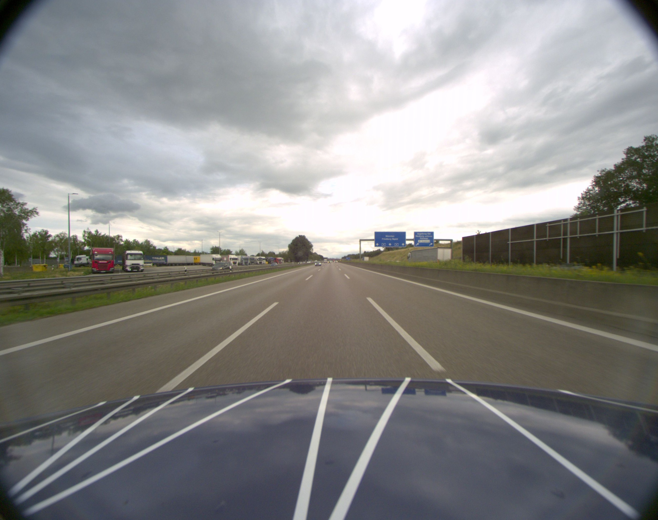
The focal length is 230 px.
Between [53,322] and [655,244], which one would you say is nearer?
[53,322]

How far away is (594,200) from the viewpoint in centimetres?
6005

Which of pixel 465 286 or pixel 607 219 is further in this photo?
pixel 607 219

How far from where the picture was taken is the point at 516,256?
1562 inches

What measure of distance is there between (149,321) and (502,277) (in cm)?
1178

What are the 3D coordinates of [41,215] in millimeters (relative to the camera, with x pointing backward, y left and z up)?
(-25986, 32493, 5290)

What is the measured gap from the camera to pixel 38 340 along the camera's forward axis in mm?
5404

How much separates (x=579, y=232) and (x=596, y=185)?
4775cm

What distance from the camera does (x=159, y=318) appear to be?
24.0 feet

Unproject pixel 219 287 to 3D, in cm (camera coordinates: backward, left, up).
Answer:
(-1582, 756, -169)

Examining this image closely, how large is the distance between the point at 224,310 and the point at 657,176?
9458 cm

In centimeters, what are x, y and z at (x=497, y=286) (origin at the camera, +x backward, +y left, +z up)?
(-811, -588, -83)

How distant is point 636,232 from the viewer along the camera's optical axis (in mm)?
24045

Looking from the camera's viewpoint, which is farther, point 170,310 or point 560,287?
point 170,310

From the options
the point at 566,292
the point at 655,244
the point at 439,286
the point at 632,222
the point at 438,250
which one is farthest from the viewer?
the point at 438,250

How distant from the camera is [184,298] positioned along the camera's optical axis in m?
11.1

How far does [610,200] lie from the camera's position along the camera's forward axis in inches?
2304

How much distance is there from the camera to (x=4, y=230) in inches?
946

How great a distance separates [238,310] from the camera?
8.19m

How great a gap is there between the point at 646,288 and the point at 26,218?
43.8 metres

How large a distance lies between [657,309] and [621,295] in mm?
558

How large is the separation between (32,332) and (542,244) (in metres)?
49.4

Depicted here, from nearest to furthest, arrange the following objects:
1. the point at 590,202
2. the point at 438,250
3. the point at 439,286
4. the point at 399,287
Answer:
the point at 439,286 → the point at 399,287 → the point at 438,250 → the point at 590,202
